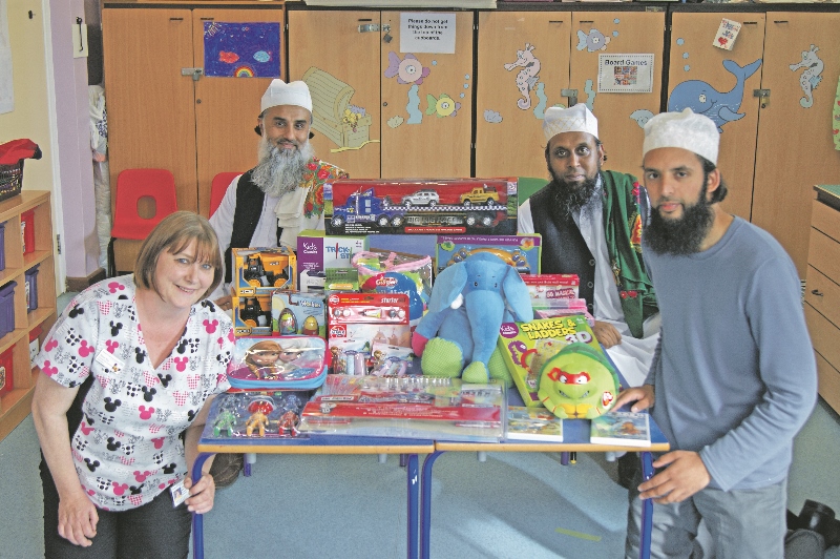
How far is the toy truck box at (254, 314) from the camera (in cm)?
296.9
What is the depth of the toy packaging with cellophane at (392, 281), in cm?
290.2
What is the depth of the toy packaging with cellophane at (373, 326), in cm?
280.7
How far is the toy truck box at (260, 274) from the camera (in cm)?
298.6
